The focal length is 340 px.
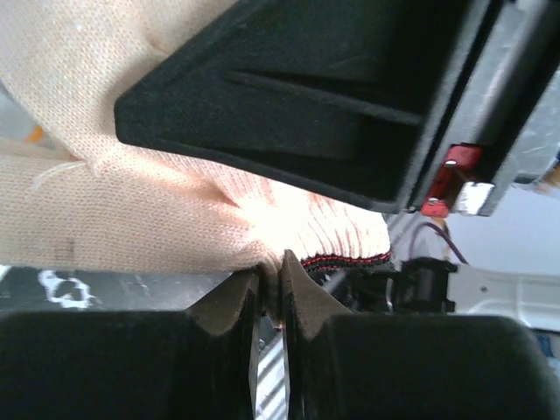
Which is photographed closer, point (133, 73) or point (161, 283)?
point (133, 73)

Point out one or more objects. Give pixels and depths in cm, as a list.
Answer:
- cream glove [131, 219]: 10.4 cm

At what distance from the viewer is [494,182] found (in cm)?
7.4

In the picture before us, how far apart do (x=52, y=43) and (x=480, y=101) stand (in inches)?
3.92

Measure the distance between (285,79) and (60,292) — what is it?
26.3 centimetres

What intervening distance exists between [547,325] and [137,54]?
411mm

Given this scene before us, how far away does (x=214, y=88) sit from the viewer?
0.087m

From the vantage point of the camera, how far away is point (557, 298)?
1.074 ft

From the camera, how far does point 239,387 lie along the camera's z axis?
0.206ft

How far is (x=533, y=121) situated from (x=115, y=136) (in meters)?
0.101

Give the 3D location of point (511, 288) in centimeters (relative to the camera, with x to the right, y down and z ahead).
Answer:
(25.0, 7.9, 35.7)

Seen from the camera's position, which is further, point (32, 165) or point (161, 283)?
point (161, 283)

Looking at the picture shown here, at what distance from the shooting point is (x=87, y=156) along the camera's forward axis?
9.6cm

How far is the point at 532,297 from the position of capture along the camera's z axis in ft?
1.118

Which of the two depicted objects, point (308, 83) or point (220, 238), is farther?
point (220, 238)

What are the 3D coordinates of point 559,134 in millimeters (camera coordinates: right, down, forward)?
(57, -16, 67)

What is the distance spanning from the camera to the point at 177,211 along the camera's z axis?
4.17 inches

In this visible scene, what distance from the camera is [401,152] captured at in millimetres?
81
